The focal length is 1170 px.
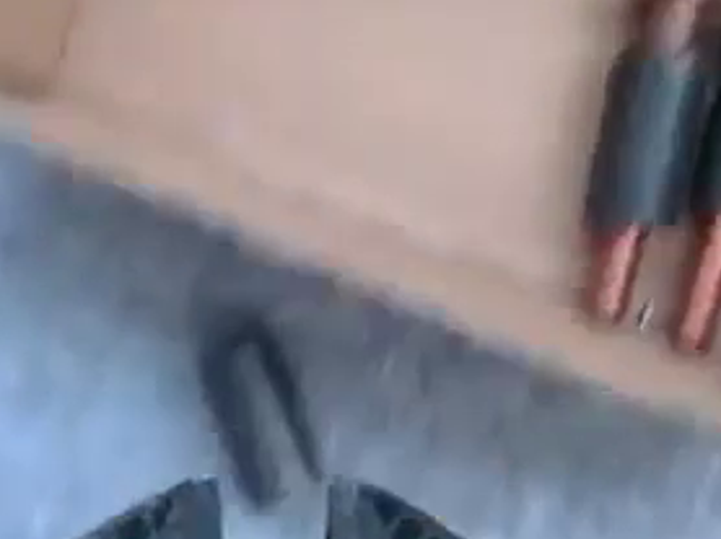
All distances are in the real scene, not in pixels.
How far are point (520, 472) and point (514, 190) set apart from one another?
0.061 metres

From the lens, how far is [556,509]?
9.97 inches

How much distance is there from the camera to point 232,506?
0.263 meters

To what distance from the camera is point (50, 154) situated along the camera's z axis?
263mm

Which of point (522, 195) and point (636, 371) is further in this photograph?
point (522, 195)

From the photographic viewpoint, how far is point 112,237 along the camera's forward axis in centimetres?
26.2

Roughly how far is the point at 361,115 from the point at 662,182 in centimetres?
6.4

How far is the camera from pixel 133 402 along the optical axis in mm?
264

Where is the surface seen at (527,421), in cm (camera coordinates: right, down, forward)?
(3.6, 3.3, 25.2)

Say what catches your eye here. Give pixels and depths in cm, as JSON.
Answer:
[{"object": "sleeve", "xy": [239, 415], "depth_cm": 25.3}]

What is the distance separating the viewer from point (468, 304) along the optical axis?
0.196m

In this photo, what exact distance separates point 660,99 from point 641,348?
0.048m

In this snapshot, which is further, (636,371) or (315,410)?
(315,410)

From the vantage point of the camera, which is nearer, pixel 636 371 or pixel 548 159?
pixel 636 371

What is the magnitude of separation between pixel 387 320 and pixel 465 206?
0.100 feet

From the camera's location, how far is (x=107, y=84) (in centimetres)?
25.4

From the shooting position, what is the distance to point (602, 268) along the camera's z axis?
9.48 inches

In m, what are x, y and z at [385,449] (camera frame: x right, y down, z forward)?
(0.005, 0.040, 0.258)
